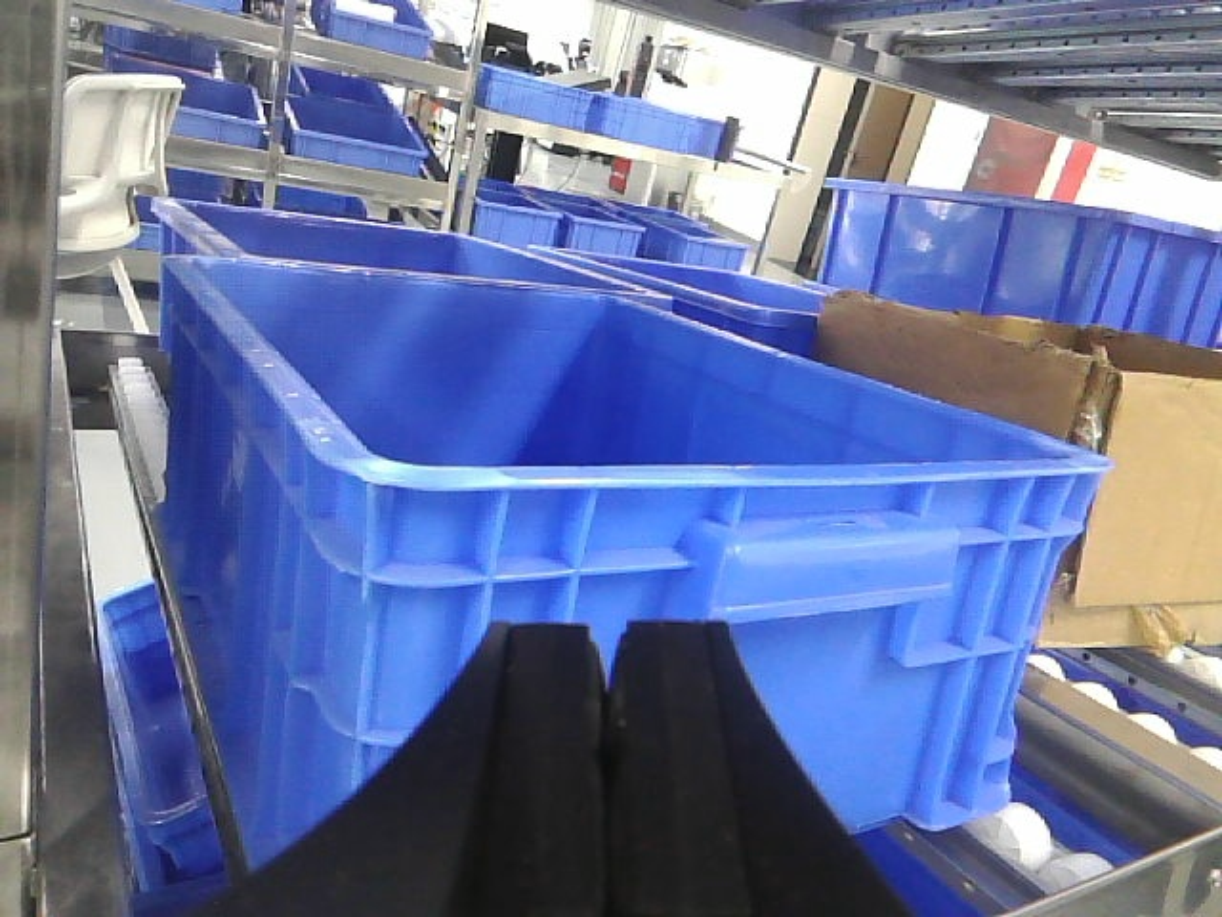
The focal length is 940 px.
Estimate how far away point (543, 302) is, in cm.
70.5
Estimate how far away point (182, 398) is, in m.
0.464
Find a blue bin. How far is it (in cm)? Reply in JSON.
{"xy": [575, 383], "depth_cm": 72.1}
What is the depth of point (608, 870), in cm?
7.7
